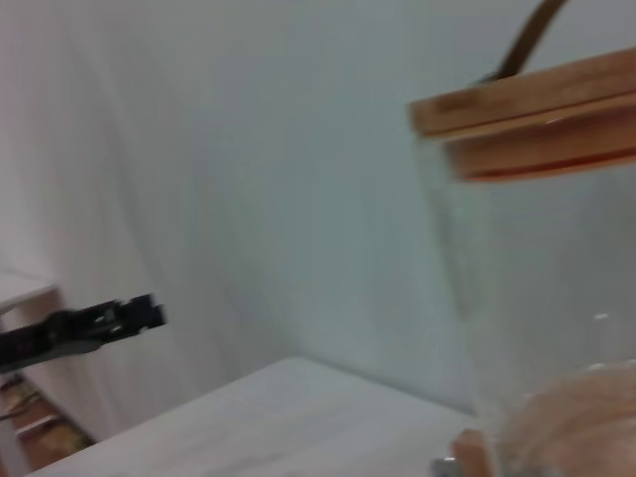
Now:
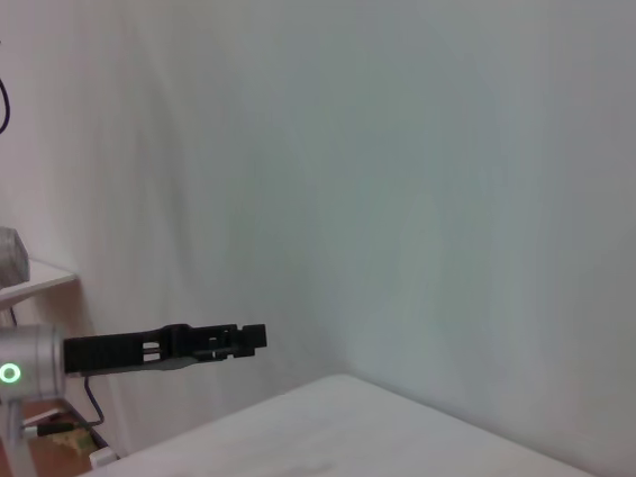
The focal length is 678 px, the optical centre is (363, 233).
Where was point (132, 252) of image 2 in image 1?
[102, 258]
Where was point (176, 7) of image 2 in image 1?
[121, 27]
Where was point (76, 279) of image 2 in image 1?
[55, 289]
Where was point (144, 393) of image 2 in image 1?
[126, 391]
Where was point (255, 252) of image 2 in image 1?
[211, 251]
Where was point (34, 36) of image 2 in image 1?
out of view
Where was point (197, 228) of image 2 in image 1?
[158, 232]
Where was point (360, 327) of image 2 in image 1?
[305, 313]
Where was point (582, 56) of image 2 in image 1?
[454, 64]
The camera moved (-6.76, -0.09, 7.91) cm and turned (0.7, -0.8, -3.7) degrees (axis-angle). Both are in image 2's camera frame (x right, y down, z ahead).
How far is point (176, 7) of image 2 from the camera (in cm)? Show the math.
Match in image 1: (121, 27)
Lens distortion: small
With the camera's turn undone = (121, 27) rotated by (-0.7, 0.8, 3.7) degrees = (146, 22)
Disparity in x = 146 − 176 = -30 px
Pixels from centre = 146 − 363 = -217 px
Depth = (focal length × move right − pixels from centre × move ahead) ÷ disparity = (678 × (-6.76) − (-217) × 7.91) ÷ (-30) = (-4583.28 − (-1716.47)) ÷ (-30) = -2866.81 ÷ (-30) = 95.6 cm
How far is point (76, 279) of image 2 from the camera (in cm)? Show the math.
Match in image 1: (55, 289)
Lens distortion: small
With the camera's turn undone = (55, 289) rotated by (-0.7, 0.8, 3.7) degrees = (63, 277)
Disparity in x = 63 − 76 = -13 px
Pixels from centre = 63 − 363 = -300 px
Depth = (focal length × move right − pixels from centre × move ahead) ÷ disparity = (678 × (-6.76) − (-300) × 7.91) ÷ (-13) = (-4583.28 − (-2373)) ÷ (-13) = -2210.28 ÷ (-13) = 170.0 cm
